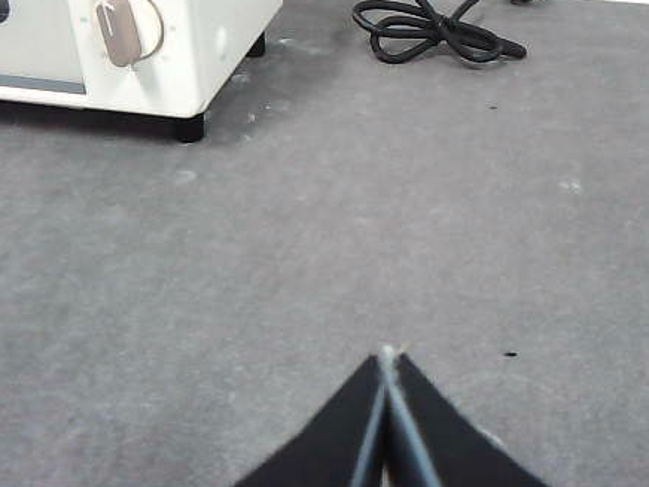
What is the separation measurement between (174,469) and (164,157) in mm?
215

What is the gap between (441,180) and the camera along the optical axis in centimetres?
38.8

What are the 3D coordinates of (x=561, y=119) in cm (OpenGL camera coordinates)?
(16.5, 8.6, -45.3)

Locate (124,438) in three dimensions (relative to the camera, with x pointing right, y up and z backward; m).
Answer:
(-0.070, -0.069, -0.247)

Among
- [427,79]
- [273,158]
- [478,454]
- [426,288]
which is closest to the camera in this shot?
[478,454]

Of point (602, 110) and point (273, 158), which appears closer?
point (273, 158)

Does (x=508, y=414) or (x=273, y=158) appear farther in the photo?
(x=273, y=158)

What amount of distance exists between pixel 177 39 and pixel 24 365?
178mm

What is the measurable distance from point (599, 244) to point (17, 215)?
29.7 cm

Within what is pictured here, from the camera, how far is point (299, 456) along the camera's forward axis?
0.088 m

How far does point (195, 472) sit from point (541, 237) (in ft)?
0.680

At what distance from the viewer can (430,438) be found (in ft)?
0.301

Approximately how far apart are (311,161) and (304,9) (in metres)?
0.275

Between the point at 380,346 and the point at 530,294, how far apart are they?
0.081 m

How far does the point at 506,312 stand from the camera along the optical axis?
0.978 feet

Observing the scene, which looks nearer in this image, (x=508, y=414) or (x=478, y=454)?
(x=478, y=454)

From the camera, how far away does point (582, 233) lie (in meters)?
0.347

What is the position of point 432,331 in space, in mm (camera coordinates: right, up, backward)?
(47, -38, -289)

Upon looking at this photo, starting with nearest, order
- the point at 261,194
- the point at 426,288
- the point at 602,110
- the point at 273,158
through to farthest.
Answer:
the point at 426,288 < the point at 261,194 < the point at 273,158 < the point at 602,110

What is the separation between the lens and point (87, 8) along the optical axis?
0.353 meters

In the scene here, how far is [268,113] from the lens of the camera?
453mm

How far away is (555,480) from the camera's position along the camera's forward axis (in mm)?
230

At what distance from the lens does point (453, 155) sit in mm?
413
